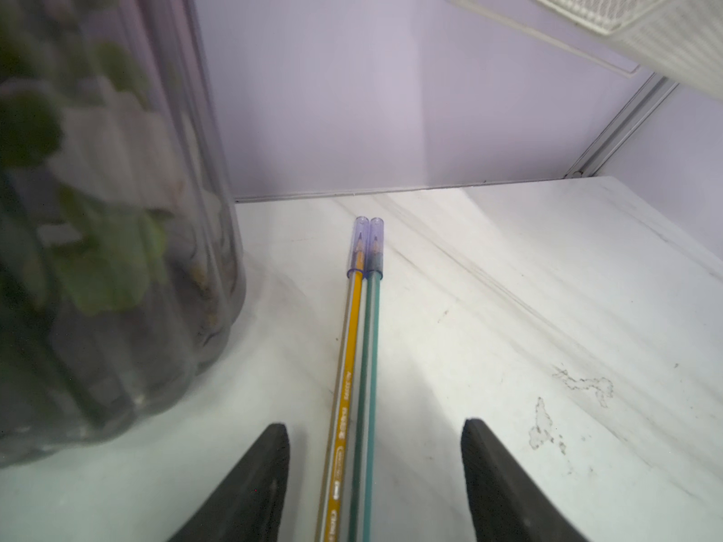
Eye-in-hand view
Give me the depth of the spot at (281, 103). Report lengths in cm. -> 19.8 cm
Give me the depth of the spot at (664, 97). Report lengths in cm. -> 42.5 cm
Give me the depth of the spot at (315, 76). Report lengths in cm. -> 19.7 cm
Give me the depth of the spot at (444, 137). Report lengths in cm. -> 29.5 cm
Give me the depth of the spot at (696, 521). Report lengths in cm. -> 14.9 cm
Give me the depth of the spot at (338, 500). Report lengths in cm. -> 11.1 cm
